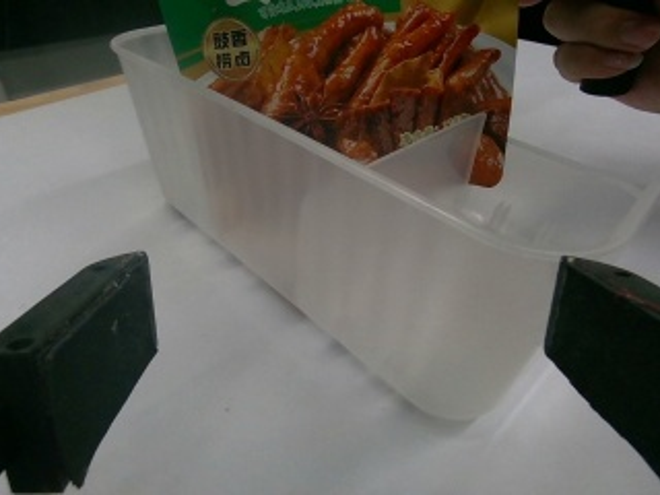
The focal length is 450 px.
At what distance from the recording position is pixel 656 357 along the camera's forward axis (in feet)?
0.23

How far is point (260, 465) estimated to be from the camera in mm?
163

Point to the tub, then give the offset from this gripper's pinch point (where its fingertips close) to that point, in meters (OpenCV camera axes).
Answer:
(364, 248), offset (0.008, -0.006, 0.042)

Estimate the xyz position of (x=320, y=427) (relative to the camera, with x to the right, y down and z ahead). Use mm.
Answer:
(-4, 71, 176)

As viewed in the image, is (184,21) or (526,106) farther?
(526,106)

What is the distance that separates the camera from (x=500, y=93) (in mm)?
226

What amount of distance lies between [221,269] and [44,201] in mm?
140

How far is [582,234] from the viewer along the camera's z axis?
9.01 inches

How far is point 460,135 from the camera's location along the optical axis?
23.2 cm

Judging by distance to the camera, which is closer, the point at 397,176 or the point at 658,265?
the point at 397,176

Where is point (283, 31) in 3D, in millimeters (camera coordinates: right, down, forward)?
(-20, -94, 193)

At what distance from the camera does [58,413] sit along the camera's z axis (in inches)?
2.41

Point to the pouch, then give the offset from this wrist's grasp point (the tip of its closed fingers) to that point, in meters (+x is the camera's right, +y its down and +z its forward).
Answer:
[364,71], offset (0.012, -0.089, 0.096)

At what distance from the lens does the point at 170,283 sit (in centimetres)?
23.1

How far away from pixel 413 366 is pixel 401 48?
14.1 centimetres

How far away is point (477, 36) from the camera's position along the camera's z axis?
0.21 meters

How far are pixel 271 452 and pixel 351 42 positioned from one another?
178 millimetres

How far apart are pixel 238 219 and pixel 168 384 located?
0.08 metres

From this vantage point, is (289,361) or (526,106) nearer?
(289,361)
